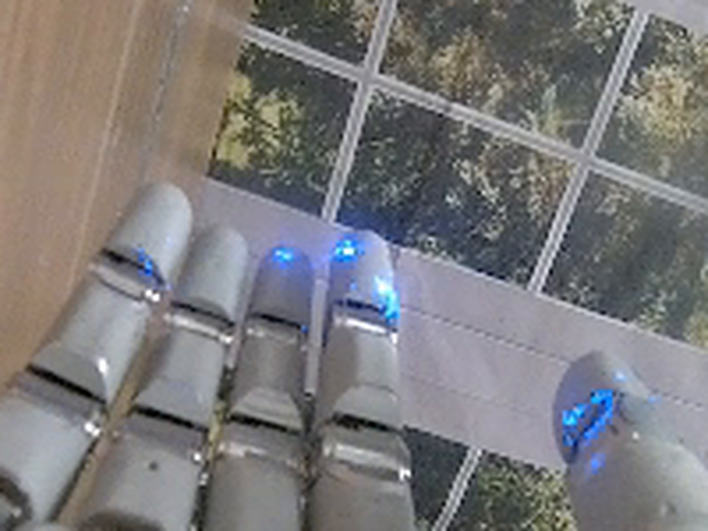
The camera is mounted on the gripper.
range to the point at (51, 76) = 26.2cm
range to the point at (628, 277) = 71.0cm
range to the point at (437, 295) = 71.3cm
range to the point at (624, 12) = 65.9cm
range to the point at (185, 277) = 15.0cm
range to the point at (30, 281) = 29.5cm
